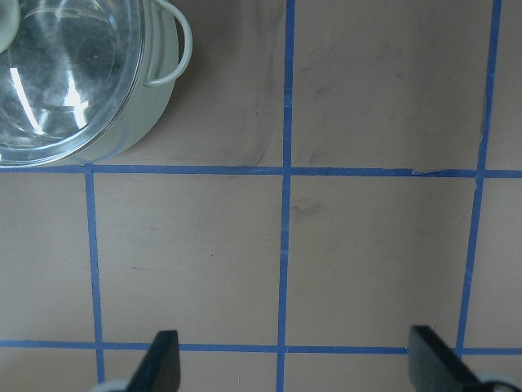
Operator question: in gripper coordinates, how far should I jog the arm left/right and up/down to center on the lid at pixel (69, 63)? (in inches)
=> left by 8.2in, up by 6.8in
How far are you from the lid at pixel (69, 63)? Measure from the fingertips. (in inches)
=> 14.2in
